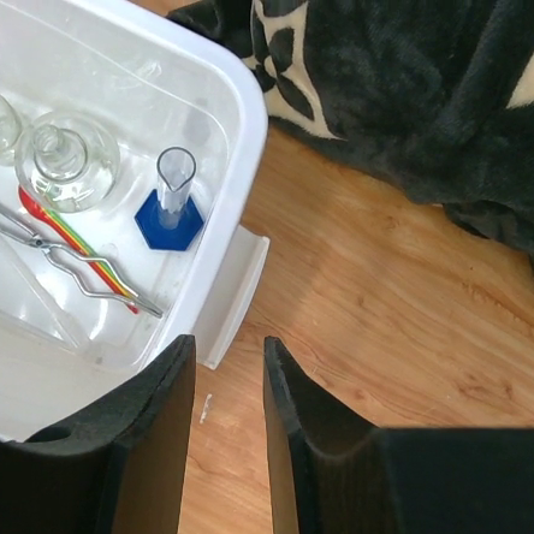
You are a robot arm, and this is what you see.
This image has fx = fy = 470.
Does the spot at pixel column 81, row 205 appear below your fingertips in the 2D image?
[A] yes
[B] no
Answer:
[B]
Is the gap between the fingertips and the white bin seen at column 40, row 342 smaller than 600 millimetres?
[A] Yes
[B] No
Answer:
[A]
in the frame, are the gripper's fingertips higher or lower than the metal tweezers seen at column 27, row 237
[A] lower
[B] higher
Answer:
[A]
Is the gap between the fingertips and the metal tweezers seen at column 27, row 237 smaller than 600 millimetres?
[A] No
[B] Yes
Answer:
[B]
